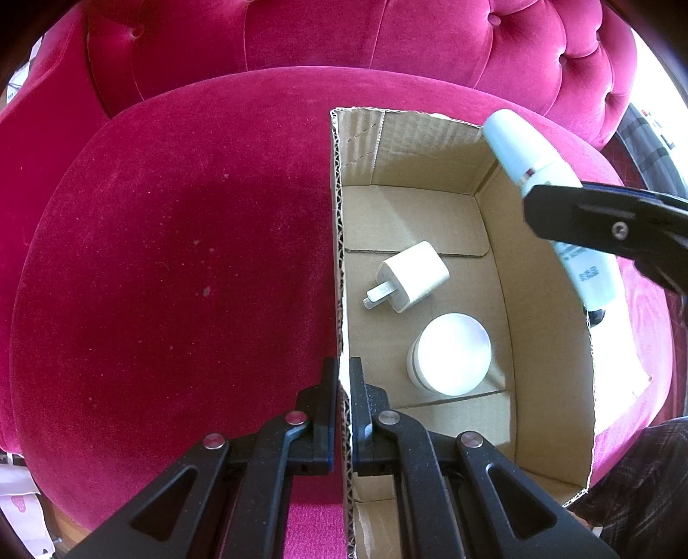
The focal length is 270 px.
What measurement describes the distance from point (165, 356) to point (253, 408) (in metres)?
0.07

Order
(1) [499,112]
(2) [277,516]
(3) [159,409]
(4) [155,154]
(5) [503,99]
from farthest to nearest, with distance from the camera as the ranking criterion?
(5) [503,99] → (4) [155,154] → (3) [159,409] → (1) [499,112] → (2) [277,516]

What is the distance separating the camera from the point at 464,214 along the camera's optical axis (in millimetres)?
172

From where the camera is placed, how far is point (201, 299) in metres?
0.15

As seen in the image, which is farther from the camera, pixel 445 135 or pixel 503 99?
pixel 503 99

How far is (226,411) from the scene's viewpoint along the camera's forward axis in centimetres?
12.8

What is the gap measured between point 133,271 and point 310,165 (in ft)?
0.51

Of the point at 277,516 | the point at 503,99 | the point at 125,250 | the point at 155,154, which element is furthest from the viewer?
the point at 503,99

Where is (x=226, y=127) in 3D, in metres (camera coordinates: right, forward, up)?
(-0.108, 0.198, 0.164)

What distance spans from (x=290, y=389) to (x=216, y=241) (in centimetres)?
10.6

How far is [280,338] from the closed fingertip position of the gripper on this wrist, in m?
0.04

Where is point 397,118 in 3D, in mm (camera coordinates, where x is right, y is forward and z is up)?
(32, 118, 99)

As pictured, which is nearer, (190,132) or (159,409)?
(159,409)

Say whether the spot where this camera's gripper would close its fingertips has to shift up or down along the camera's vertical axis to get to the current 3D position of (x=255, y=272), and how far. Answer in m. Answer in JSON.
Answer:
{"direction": "up", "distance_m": 0.050}

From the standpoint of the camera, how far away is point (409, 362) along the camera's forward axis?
0.416ft

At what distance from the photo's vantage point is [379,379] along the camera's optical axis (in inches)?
5.44

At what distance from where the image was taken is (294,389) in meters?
0.14

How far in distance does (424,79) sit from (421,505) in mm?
417

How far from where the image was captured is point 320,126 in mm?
201

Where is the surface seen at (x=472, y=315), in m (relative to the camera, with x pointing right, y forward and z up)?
(0.084, 0.151, -0.011)

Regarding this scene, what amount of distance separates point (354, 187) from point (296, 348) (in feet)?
0.38

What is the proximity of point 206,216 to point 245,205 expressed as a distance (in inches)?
1.20

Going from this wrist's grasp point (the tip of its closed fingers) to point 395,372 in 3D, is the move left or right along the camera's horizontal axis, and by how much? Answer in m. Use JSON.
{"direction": "right", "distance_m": 0.031}

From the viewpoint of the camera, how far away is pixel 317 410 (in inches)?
3.13

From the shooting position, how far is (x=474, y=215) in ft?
0.56

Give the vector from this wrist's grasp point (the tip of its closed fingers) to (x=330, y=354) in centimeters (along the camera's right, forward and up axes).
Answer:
(-0.5, 1.1, 0.3)
